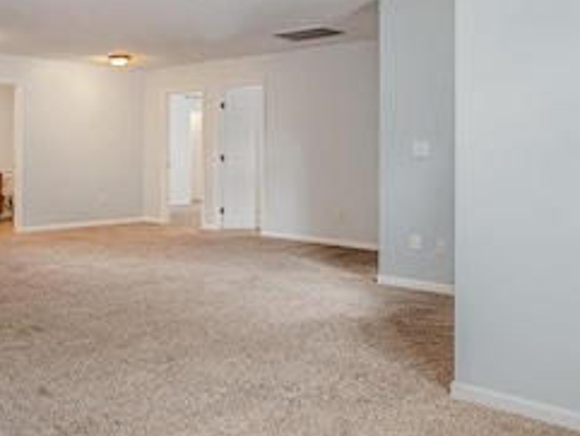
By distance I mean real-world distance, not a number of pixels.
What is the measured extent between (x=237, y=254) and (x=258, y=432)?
15.0 feet

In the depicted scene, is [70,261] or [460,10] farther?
[70,261]

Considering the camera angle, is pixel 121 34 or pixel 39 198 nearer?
pixel 121 34

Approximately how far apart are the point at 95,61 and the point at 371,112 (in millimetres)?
3689

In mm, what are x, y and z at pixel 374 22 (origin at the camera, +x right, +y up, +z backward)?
(761, 1947, -6940)

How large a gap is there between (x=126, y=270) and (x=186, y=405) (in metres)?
3.21

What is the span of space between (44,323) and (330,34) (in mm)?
4838

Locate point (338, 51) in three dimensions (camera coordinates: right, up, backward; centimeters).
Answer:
(49, 197, -813)

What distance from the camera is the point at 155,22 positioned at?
20.7 ft

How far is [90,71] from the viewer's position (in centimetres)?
889

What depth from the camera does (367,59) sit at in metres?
7.95

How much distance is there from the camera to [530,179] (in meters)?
3.11

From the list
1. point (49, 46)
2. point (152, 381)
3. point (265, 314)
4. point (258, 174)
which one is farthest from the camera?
point (258, 174)

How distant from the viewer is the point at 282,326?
14.1ft

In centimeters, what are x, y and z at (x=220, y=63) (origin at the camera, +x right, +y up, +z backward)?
(-100, 214, -917)

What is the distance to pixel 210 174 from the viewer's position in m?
9.35

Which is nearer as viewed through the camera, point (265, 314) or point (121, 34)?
point (265, 314)

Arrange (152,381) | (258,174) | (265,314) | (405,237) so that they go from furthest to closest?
(258,174)
(405,237)
(265,314)
(152,381)

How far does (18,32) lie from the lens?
21.0 ft

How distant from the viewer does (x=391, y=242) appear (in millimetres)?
6087

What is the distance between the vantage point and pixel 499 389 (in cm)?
323

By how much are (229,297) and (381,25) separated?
2664 mm

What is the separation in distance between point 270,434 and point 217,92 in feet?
23.6
